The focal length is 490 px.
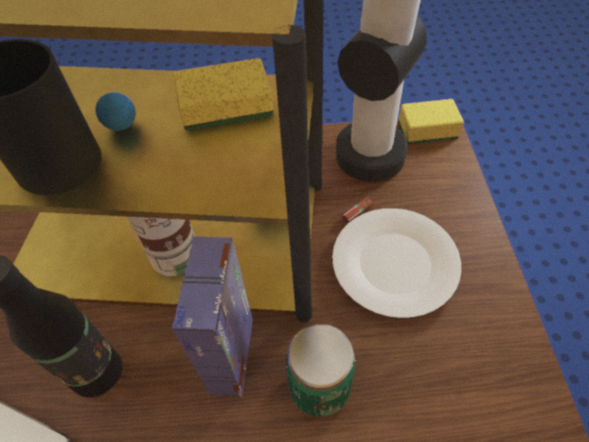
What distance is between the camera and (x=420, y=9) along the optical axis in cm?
219.9

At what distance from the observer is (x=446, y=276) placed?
0.630 metres

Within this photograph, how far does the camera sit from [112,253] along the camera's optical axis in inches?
26.63

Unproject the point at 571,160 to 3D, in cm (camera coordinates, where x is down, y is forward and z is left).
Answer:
(-20.7, 161.7, -94.4)

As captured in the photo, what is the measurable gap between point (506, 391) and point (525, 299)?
128 mm

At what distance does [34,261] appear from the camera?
67.4cm

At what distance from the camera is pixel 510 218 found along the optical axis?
1.483 meters

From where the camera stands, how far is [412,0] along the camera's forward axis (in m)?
0.539

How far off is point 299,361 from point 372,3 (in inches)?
15.72

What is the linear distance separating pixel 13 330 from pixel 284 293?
0.977ft

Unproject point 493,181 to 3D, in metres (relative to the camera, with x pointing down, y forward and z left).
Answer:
(-0.131, 1.575, -0.655)

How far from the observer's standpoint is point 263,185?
19.10 inches

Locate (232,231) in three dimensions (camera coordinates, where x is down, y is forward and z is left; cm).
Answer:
(1.5, 69.0, 8.6)

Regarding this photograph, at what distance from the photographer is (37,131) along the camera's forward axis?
43.1 centimetres

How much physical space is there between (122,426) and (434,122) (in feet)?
1.981

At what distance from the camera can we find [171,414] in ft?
1.819

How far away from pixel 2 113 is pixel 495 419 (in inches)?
22.34
